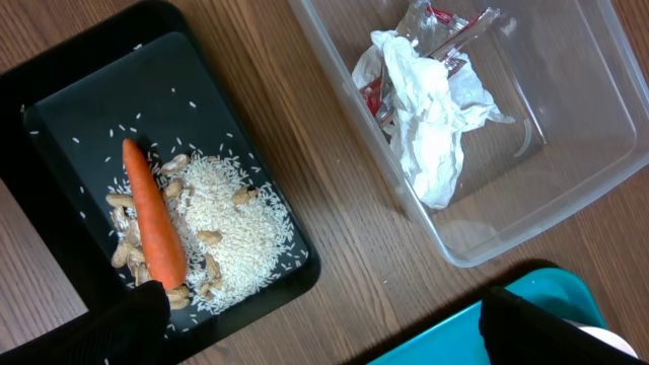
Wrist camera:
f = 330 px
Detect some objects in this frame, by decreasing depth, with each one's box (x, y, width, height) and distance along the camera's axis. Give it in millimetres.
teal tray: [370, 269, 236, 96]; 331 mm
brown peanut: [206, 253, 15, 26]; 303 mm
white rice pile: [161, 152, 132, 163]; 303 mm
brown peanut: [232, 186, 27, 19]; 302 mm
brown peanut: [197, 231, 25, 14]; 299 mm
brown peanut: [161, 154, 30, 22]; 297 mm
brown peanut: [166, 285, 24, 17]; 296 mm
brown peanut: [112, 241, 20, 27]; 294 mm
black tray: [0, 1, 319, 362]; 294 mm
brown peanut: [164, 179, 19, 19]; 294 mm
brown peanut: [105, 194, 30, 15]; 293 mm
brown peanut: [111, 207, 19, 25]; 293 mm
clear red plastic wrapper: [360, 77, 22, 39]; 290 mm
orange carrot: [123, 139, 64, 151]; 280 mm
clear plastic bin: [292, 0, 357, 267]; 273 mm
white crumpled tissue: [353, 30, 161, 179]; 251 mm

